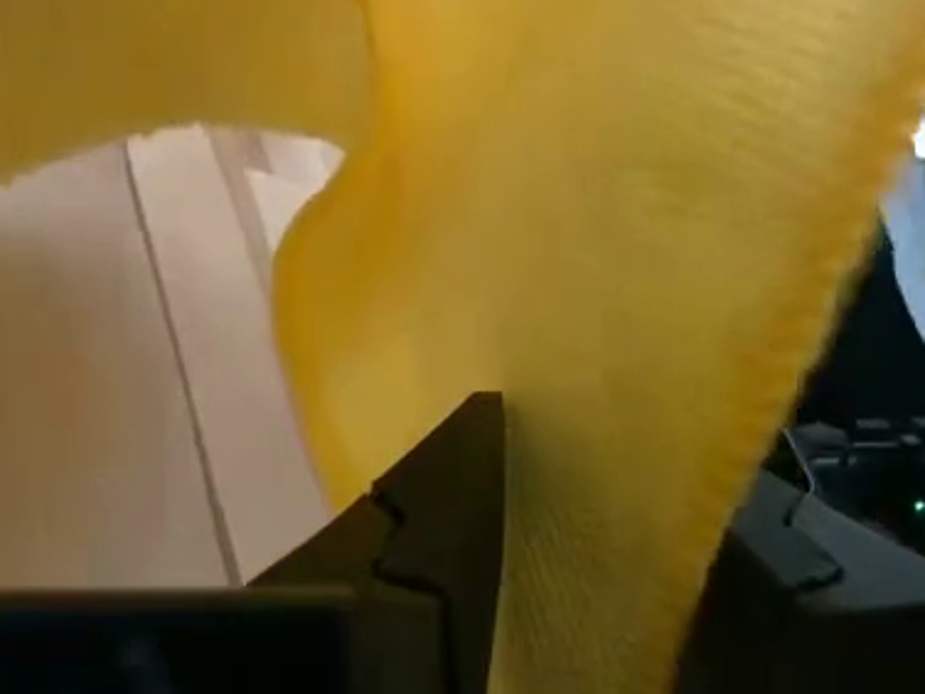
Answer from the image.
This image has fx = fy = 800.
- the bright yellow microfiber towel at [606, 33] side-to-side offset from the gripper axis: 3 mm to the right
